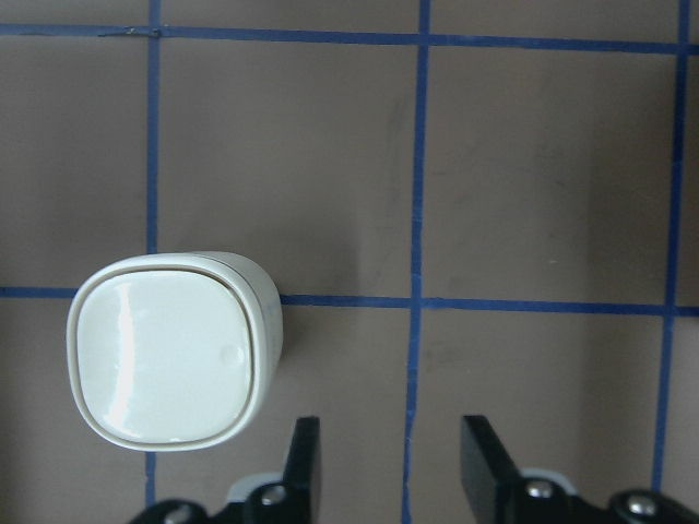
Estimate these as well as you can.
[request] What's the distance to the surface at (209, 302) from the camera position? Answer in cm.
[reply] roughly 32.5 centimeters
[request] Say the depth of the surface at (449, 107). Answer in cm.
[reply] roughly 45.1 centimeters
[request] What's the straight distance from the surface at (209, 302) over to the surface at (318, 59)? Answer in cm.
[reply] roughly 24.7 centimeters
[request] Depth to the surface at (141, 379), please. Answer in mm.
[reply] roughly 329 millimeters
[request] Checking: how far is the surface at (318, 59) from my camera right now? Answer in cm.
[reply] roughly 44.7 centimeters
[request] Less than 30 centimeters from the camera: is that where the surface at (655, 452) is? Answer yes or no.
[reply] no
